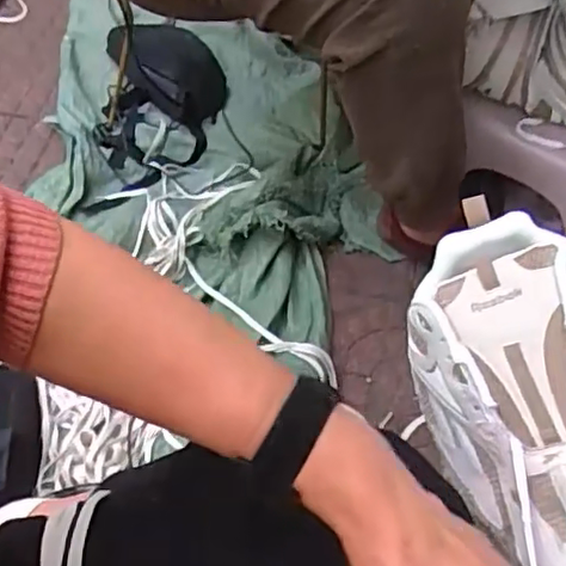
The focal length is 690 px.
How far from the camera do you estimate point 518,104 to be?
2.792ft

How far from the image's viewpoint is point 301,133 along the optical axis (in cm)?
107.1

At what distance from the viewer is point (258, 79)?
46.60 inches

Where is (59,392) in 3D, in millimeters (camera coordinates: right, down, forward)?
(-282, 137, 865)

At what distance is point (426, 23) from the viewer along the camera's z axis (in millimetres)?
587

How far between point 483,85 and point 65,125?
2.094 feet

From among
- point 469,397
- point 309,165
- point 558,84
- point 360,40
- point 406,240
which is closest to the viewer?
point 469,397

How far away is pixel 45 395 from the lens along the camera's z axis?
0.863 meters

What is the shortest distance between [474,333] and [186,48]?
0.882m

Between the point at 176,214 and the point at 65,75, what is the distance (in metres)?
0.371

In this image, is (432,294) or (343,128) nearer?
(432,294)

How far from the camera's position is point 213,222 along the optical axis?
3.135 ft

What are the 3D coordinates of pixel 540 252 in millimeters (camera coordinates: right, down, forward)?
(159, -19, 433)

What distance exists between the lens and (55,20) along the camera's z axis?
1236mm

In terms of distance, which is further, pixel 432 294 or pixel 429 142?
pixel 429 142

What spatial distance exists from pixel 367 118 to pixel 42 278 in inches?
18.66

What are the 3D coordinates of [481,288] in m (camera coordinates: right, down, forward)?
(0.130, 0.003, 0.459)

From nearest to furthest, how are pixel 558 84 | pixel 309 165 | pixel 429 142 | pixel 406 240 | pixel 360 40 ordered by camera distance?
1. pixel 360 40
2. pixel 429 142
3. pixel 558 84
4. pixel 406 240
5. pixel 309 165

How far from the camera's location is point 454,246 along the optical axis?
0.494 m

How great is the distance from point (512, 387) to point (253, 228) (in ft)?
1.759

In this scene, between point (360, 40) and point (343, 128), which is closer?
point (360, 40)

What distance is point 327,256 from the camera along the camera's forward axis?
0.989m

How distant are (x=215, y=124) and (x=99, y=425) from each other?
520mm
